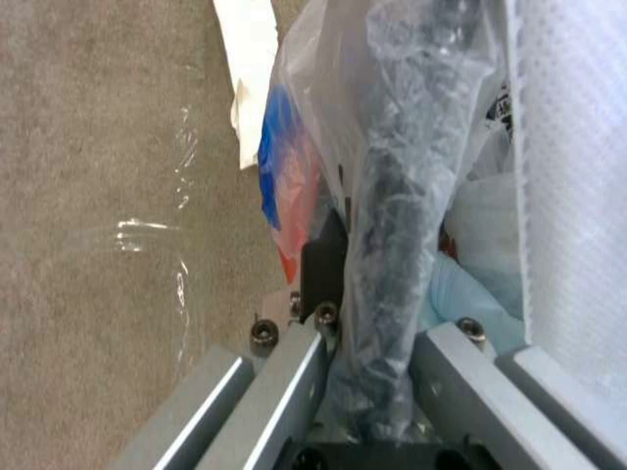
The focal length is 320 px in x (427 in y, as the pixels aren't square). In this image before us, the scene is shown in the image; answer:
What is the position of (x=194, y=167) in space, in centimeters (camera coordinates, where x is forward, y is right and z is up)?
(46.5, -17.2, 7.6)

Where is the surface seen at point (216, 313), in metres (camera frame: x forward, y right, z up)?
(0.440, -0.132, -0.080)

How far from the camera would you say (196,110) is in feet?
1.574

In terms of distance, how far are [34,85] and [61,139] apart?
71mm

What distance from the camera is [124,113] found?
459 millimetres

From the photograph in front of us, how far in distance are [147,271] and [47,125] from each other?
20.7 centimetres

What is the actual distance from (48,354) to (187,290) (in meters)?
0.174

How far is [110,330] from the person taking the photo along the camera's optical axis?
41.1 centimetres

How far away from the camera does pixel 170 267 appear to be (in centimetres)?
43.8

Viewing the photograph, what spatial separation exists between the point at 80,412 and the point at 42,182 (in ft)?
0.764

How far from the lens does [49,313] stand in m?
0.402

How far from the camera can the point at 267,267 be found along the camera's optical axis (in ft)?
1.517

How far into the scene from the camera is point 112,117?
455mm

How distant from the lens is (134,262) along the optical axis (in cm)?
43.0

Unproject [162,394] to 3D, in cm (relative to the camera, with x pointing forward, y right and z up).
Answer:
(41.1, -19.5, -15.4)

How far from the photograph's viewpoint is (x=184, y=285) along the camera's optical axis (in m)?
0.438

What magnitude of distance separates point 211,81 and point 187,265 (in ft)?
0.710

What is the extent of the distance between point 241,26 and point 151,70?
146 millimetres
